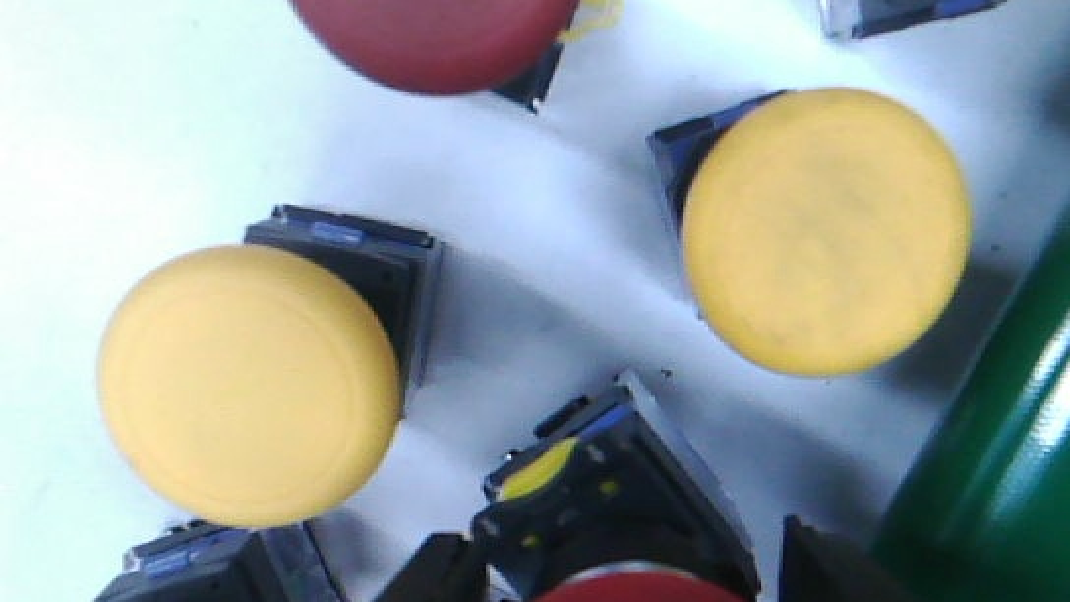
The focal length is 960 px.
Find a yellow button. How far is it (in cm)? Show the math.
Pixel: (829, 209)
Edges: (683, 232), (968, 232)
Size in the image = 968 - 683 = 285 px
Real size ≈ 3.8 cm
Distance from the camera = focal length * real size / size in the image = 960 * 3.8 / 285 = 12.8 cm
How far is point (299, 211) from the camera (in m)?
0.18
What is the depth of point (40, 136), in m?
0.19
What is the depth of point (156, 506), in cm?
20.7
